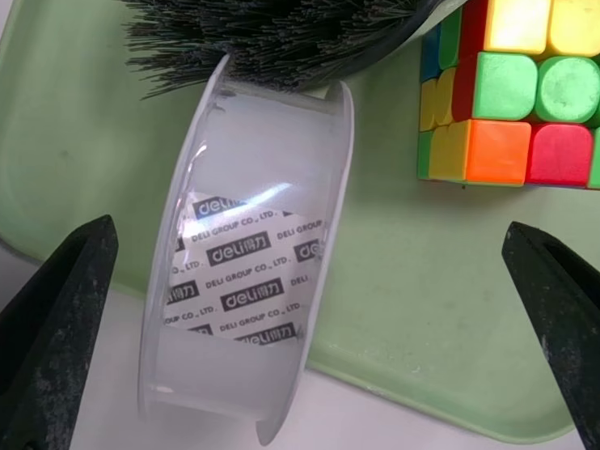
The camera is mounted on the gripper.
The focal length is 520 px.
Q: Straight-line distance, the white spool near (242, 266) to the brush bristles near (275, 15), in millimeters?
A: 68 millimeters.
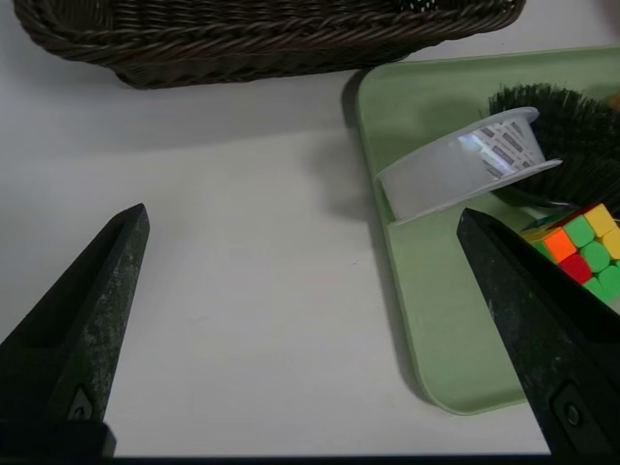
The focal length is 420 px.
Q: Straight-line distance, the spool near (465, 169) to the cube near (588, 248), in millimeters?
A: 118 millimeters.
